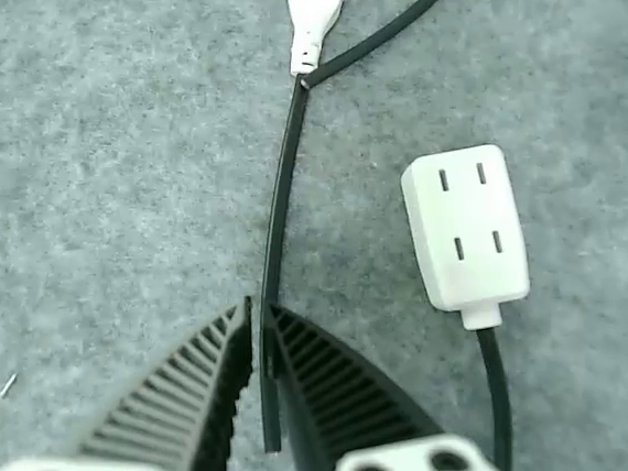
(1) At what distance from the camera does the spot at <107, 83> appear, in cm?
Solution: 18.5 cm
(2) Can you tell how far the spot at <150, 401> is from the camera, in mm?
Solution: 89 mm
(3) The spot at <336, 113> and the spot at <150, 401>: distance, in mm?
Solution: 124 mm
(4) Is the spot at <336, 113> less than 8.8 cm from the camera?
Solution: no
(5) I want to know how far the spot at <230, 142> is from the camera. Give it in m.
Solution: 0.180 m
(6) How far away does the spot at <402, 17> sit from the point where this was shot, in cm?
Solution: 18.6 cm
